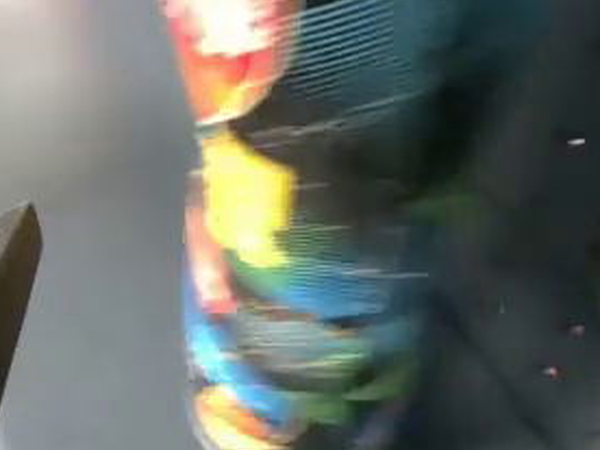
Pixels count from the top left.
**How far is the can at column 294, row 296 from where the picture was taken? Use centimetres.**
Roughly 13.3 cm.

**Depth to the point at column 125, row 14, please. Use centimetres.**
About 38.4 cm from the camera.

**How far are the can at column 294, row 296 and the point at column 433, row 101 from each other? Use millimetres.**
I get 48 mm.

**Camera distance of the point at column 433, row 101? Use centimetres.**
Its depth is about 10.1 cm.

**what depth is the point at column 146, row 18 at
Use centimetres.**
That's 38.2 cm.

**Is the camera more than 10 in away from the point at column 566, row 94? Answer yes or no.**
no

